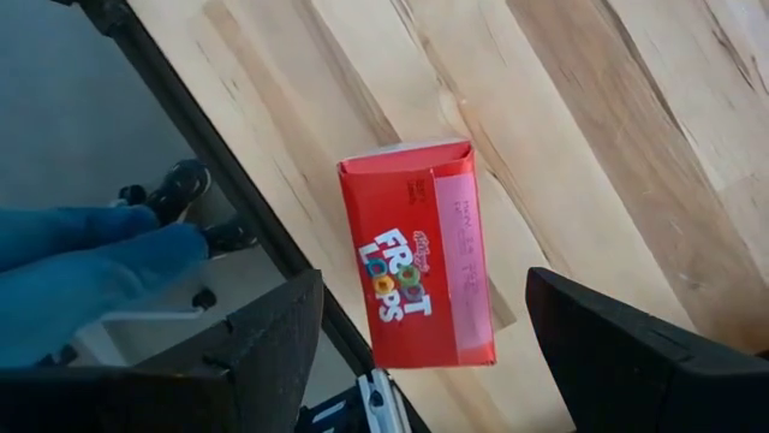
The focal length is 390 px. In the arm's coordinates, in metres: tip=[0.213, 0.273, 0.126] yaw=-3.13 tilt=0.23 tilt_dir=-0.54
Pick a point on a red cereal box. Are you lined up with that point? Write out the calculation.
Red cereal box: pixel (413, 260)
Where the gripper would land: (433, 270)
Offset right in the picture ~ -0.007 m
Offset up in the picture ~ 0.002 m
Picture right, in the arm's axes = (cos(yaw), sin(yaw)) = (cos(-3.13), sin(-3.13)) = (-1.000, -0.012)
Picture up, in the arm's axes = (-sin(yaw), cos(yaw)) = (0.012, -1.000)
Move = offset right * picture right + offset up * picture up = -0.007 * (-1.000, -0.012) + 0.002 * (0.012, -1.000) = (0.007, -0.002) m
Target = tip + move = (0.213, 0.273) + (0.007, -0.002) = (0.220, 0.271) m
Length of the move = sqrt(0.007**2 + (-0.002)**2) = 0.007 m
Lined up (within 0.02 m)? 0.007 < 0.02, so yes
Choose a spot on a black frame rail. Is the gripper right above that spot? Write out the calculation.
Black frame rail: pixel (216, 156)
Where the gripper would land: (433, 270)
Offset right in the picture ~ -0.155 m
Offset up in the picture ~ 0.022 m
Picture right, in the arm's axes = (cos(yaw), sin(yaw)) = (cos(-3.13), sin(-3.13)) = (-1.000, -0.012)
Picture up, in the arm's axes = (-sin(yaw), cos(yaw)) = (0.012, -1.000)
Move = offset right * picture right + offset up * picture up = -0.155 * (-1.000, -0.012) + 0.022 * (0.012, -1.000) = (0.155, -0.020) m
Target = tip + move = (0.213, 0.273) + (0.155, -0.020) = (0.368, 0.253) m
Length of the move = sqrt(0.155**2 + (-0.020)**2) = 0.156 m
Lined up (within 0.02 m)? 0.156 >= 0.02, so no
